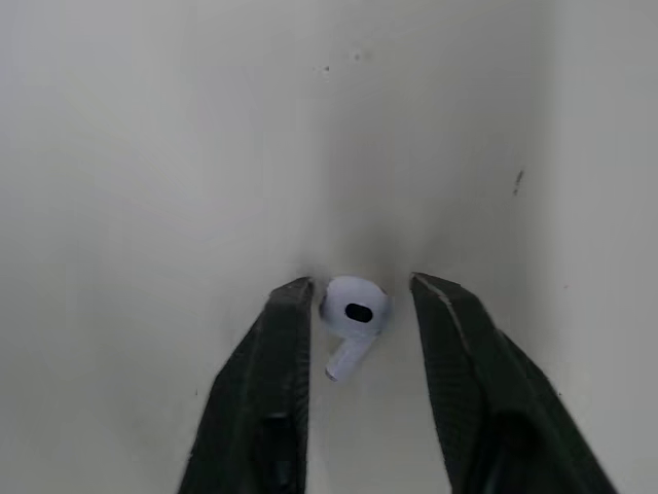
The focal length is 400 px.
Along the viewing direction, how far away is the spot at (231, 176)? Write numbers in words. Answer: Ninety-seven millimetres
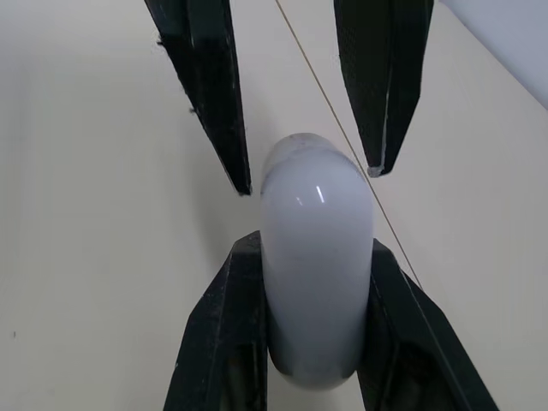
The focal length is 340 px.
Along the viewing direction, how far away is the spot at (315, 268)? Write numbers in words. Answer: Fifty-nine millimetres
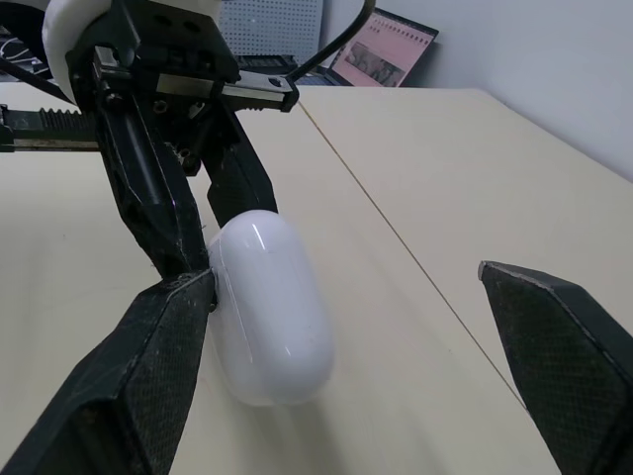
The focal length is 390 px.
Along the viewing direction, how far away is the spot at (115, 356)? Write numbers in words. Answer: Sixty-one millimetres
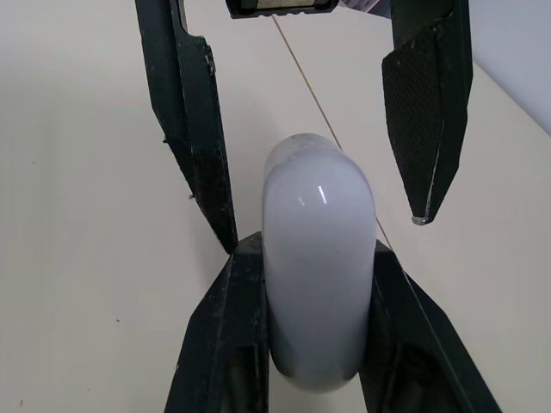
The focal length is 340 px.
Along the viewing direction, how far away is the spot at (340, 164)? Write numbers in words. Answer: Sixty-five millimetres
